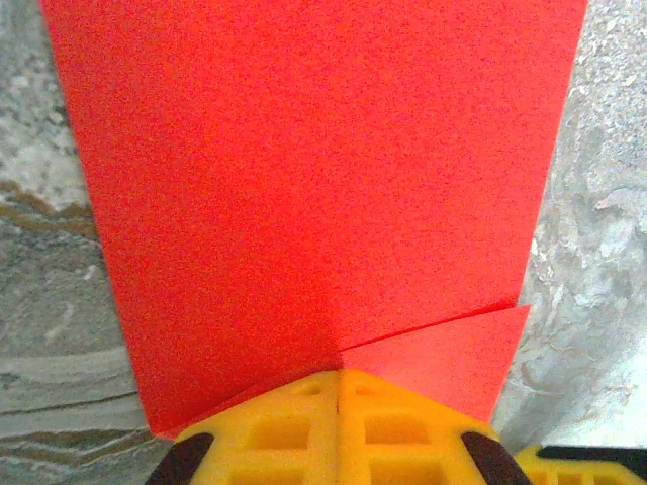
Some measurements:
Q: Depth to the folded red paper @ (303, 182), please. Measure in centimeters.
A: 7.2 centimeters or so.
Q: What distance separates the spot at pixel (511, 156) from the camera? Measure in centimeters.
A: Close to 10.0 centimeters.
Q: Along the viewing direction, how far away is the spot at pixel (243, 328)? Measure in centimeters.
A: It's 7.4 centimeters away.
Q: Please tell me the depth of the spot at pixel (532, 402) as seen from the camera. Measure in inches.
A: Maybe 6.1 inches.
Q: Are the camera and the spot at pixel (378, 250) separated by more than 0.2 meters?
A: Nope
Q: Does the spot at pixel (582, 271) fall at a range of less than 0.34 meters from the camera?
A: Yep
